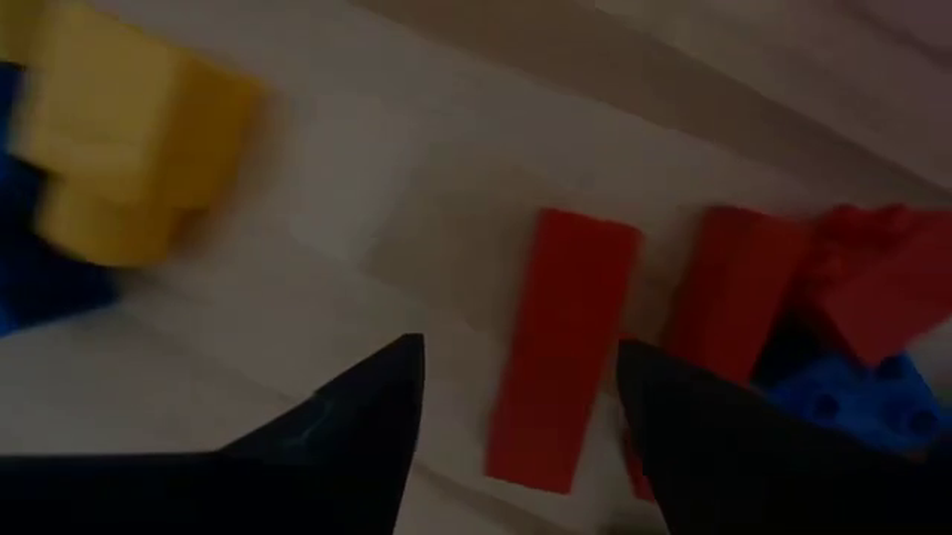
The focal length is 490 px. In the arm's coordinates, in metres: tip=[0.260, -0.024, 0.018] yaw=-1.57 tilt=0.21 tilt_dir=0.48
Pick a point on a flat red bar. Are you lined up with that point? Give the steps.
Flat red bar: at (563, 345)
Where the gripper would land: (528, 333)
Gap right in the picture ≈ 0.009 m
Gap up in the picture ≈ -0.003 m
Picture right, in the arm's axes = (cos(yaw), sin(yaw)) = (cos(-1.57), sin(-1.57)) = (0.001, -1.000)
Picture up, in the arm's axes = (-sin(yaw), cos(yaw)) = (1.000, 0.001)
Move = gap right * picture right + gap up * picture up = 0.009 * (0.001, -1.000) + (-0.003) * (1.000, 0.001) = (-0.003, -0.009) m
New position = tip + move = (0.260, -0.024) + (-0.003, -0.009) = (0.257, -0.033) m
Distance to move = sqrt((-0.003)^2 + (-0.009)^2) = 0.009 m
Lined up (within 0.02 m)? 0.009 < 0.02, so yes
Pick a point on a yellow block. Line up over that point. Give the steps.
Yellow block: at (127, 141)
Where the gripper would land: (528, 333)
Gap right in the picture ≈ -0.091 m
Gap up in the picture ≈ 0.047 m
Picture right, in the arm's axes = (cos(yaw), sin(yaw)) = (cos(-1.57), sin(-1.57)) = (0.001, -1.000)
Picture up, in the arm's axes = (-sin(yaw), cos(yaw)) = (1.000, 0.001)
Move = gap right * picture right + gap up * picture up = -0.091 * (0.001, -1.000) + 0.047 * (1.000, 0.001) = (0.047, 0.091) m
New position = tip + move = (0.260, -0.024) + (0.047, 0.091) = (0.307, 0.067) m
Distance to move = sqrt(0.047^2 + 0.091^2) = 0.102 m
Lined up before the move (within 0.02 m)? 0.102 >= 0.02, so no
